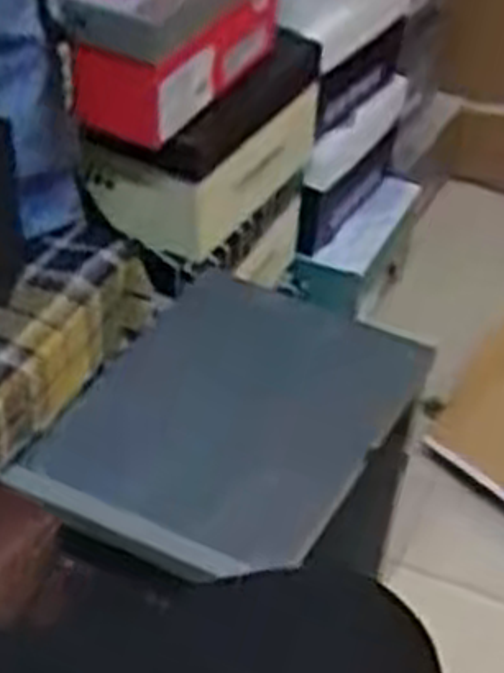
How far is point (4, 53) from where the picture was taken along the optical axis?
3.179 ft

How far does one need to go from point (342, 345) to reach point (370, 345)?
28 mm

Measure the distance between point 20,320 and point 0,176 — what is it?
10.6cm

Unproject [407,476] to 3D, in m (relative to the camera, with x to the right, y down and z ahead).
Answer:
(0.166, 0.150, 1.344)

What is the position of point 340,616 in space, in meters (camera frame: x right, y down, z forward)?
(0.033, 0.104, 0.462)

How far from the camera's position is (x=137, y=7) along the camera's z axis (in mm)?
1051

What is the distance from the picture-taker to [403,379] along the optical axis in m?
1.088

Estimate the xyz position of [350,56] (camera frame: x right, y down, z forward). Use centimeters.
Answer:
(9.4, -26.7, 127.1)

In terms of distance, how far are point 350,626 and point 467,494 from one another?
90.2 cm

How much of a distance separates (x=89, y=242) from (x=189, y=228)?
12.1 centimetres

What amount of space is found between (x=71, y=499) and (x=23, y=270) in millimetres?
212

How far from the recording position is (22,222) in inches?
40.46

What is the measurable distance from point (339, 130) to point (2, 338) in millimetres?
579

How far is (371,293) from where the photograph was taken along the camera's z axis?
1469 mm

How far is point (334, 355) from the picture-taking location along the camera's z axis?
112.7cm

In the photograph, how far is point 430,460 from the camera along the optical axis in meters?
1.332

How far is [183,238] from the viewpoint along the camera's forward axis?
1.148m

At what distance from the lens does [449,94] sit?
1.767m
